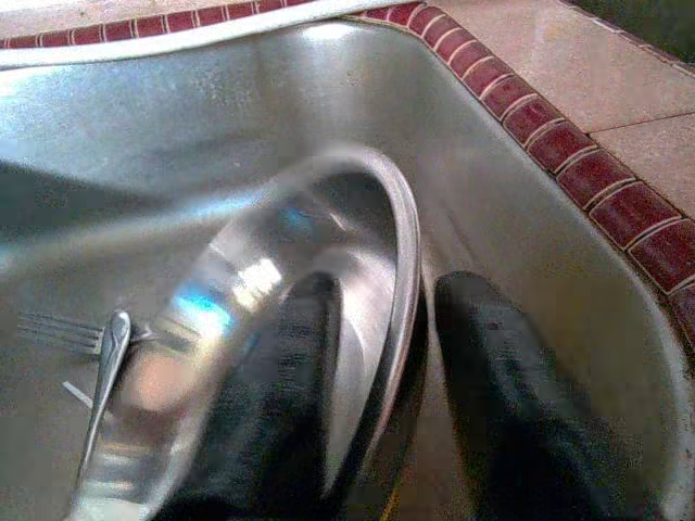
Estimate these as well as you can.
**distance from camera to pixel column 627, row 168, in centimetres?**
~14 cm

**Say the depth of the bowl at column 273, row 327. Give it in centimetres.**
~7 cm

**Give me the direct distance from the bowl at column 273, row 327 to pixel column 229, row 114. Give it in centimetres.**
~26 cm

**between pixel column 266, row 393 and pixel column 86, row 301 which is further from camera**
pixel column 86, row 301

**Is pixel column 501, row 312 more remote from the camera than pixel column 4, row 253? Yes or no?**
no

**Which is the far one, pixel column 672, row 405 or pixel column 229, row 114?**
pixel column 229, row 114

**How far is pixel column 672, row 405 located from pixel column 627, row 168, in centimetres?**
~8 cm

